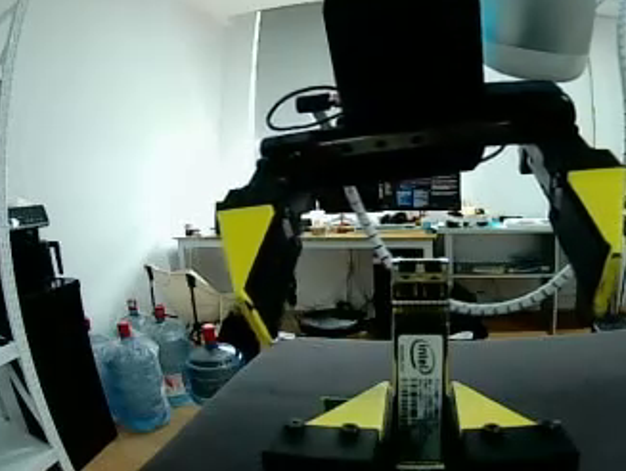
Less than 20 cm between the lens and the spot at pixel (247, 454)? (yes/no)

no

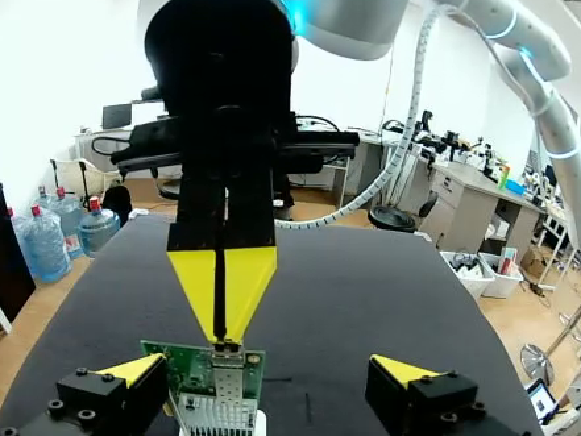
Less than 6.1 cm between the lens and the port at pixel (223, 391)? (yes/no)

no

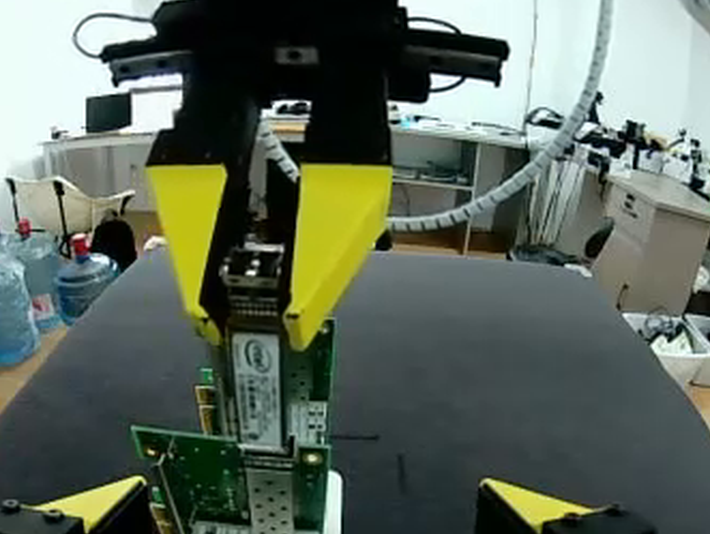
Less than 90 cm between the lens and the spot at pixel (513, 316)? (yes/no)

yes

